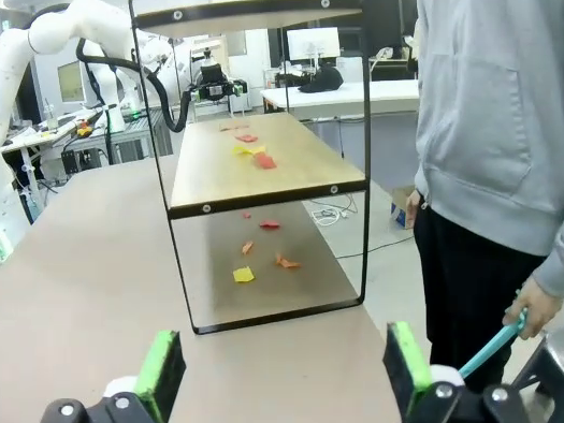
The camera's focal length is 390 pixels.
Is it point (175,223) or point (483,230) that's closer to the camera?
Point (483,230).
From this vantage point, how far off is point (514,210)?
478 millimetres.
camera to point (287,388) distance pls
339 millimetres.
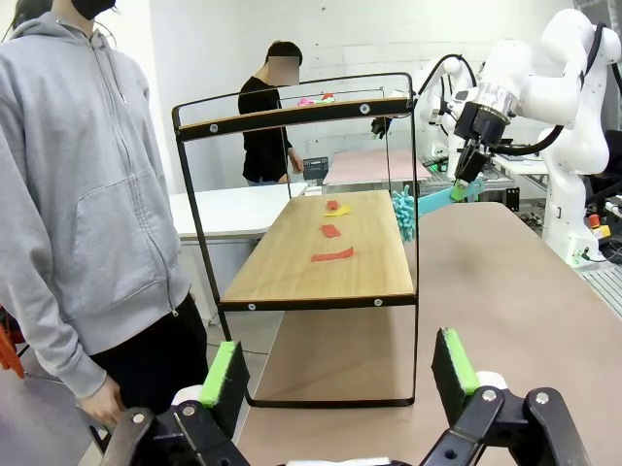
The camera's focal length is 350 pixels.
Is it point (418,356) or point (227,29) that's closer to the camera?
Point (418,356).
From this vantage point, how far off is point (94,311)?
443 millimetres.
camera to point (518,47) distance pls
502 millimetres.
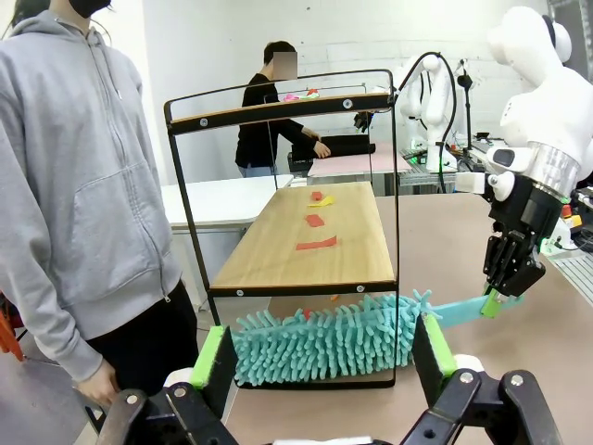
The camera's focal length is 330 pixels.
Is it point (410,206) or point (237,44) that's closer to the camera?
Point (410,206).
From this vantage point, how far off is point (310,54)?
2967 millimetres.
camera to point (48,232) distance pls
399 millimetres.
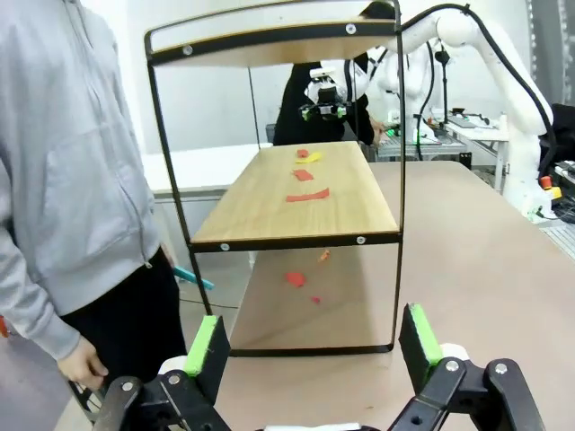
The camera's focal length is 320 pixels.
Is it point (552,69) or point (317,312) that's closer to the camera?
Point (317,312).
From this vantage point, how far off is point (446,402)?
76 millimetres.
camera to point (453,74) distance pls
2867 millimetres.
